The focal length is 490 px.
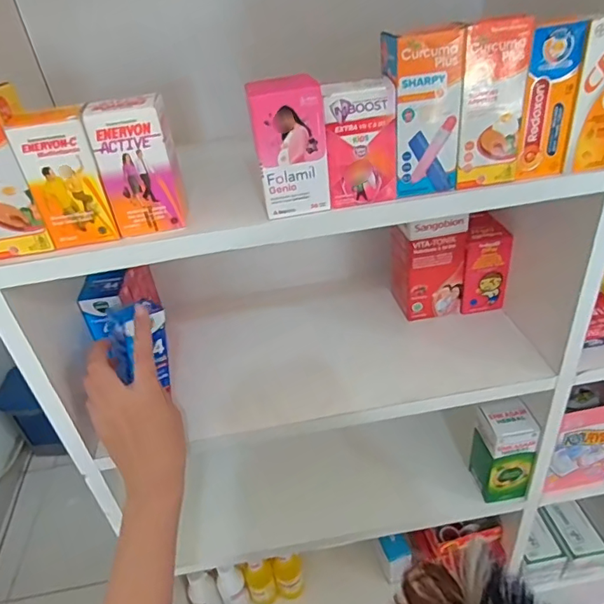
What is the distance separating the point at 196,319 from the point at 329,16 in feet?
1.192

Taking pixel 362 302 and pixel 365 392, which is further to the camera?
pixel 362 302

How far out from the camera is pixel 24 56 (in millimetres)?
483

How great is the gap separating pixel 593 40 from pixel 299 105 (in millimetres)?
201

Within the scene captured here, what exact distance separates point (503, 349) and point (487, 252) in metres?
0.110

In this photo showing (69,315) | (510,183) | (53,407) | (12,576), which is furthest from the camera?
(12,576)

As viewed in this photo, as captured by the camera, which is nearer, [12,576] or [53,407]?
[53,407]

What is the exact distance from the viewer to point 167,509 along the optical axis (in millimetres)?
403

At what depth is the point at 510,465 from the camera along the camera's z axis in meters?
0.582

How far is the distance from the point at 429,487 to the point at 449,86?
20.19 inches

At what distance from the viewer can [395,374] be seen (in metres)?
0.560

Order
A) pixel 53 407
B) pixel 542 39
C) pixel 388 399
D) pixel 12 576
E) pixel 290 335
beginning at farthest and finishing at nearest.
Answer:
1. pixel 12 576
2. pixel 290 335
3. pixel 388 399
4. pixel 53 407
5. pixel 542 39

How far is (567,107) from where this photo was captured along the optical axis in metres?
0.350

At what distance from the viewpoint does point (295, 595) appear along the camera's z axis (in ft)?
2.409

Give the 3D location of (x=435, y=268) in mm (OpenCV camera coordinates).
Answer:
(153, -38, 557)

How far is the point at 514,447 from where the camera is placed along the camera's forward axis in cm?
55.8

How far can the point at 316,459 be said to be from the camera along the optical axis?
68.2 centimetres

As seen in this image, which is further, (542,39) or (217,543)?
(217,543)

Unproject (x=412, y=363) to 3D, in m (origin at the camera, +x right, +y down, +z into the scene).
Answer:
(0.129, 0.071, 0.567)

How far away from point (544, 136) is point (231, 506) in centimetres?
55.3

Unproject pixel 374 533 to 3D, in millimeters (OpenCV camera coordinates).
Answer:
(94, 302, 636)

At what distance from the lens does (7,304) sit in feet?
1.221

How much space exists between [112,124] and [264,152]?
102 mm
